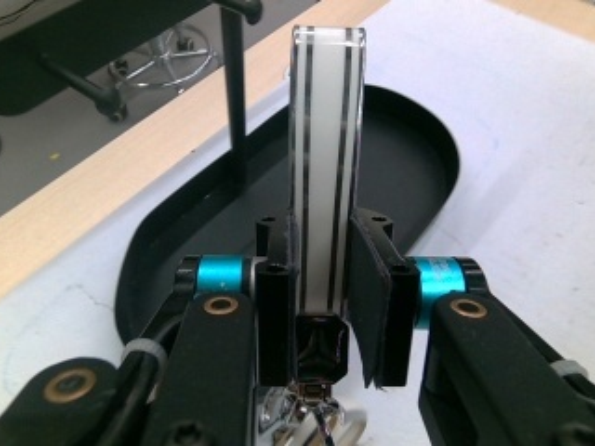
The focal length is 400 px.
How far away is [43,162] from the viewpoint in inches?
43.91

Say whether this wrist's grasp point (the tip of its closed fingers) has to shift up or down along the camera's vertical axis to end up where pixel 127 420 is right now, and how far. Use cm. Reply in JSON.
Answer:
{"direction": "down", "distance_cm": 2.0}

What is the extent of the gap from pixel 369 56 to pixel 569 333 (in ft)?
1.048

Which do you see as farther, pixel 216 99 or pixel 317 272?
pixel 216 99

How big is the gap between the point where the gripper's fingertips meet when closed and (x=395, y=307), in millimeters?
40

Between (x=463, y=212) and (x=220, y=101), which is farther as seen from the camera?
(x=220, y=101)

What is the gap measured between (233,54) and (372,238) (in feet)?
0.572

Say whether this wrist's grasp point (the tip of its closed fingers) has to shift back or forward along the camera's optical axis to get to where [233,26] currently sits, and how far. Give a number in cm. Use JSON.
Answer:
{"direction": "forward", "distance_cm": 9.3}

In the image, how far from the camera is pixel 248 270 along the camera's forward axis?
8.6cm

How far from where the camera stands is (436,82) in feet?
1.376

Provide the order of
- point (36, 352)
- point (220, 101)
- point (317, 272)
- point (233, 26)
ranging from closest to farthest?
1. point (317, 272)
2. point (233, 26)
3. point (36, 352)
4. point (220, 101)

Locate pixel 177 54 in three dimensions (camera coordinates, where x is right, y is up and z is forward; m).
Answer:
(-0.371, 0.521, 1.222)

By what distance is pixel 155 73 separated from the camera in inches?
47.99

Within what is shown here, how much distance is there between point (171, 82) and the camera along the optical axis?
3.909 feet

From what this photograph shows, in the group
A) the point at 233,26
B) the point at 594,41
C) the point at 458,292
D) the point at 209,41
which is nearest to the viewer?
the point at 458,292

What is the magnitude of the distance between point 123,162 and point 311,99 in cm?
32.2

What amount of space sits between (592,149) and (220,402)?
0.438 metres

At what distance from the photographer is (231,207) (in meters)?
0.319

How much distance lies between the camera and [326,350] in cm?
9.9

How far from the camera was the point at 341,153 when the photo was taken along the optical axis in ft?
0.298

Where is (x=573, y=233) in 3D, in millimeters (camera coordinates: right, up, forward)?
(217, -8, 325)

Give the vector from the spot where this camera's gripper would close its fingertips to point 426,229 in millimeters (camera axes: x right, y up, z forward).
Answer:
(91, 2, 194)

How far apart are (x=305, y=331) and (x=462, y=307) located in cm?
4.0

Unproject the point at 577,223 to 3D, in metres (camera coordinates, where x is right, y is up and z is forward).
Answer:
(0.223, -0.001, 0.330)

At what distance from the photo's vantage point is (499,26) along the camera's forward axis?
18.94 inches

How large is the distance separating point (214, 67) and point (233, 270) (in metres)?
1.298
